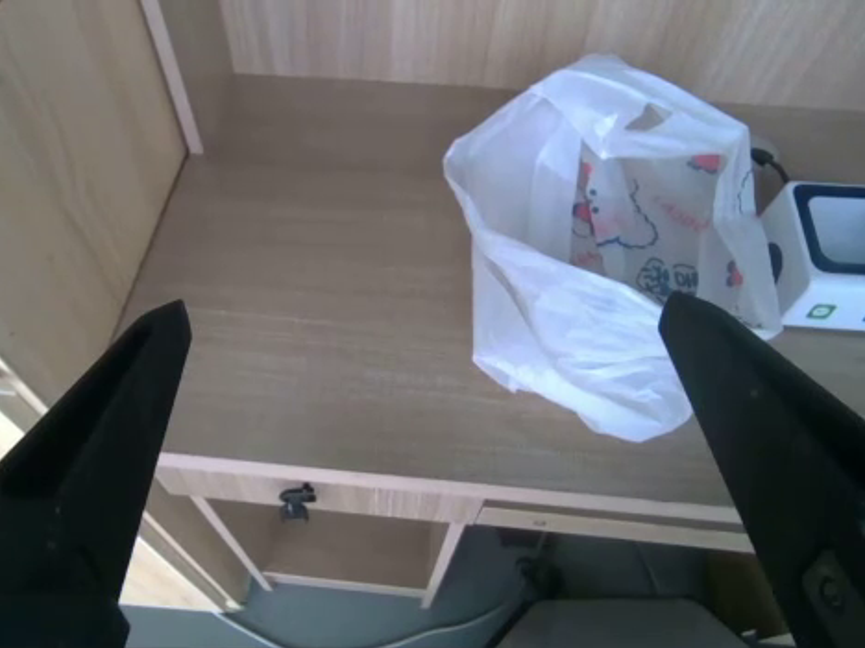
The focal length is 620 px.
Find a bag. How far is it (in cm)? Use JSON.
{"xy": [597, 176], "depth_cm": 57.8}
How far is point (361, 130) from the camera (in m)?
0.648
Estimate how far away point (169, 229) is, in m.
0.567
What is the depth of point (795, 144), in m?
0.630
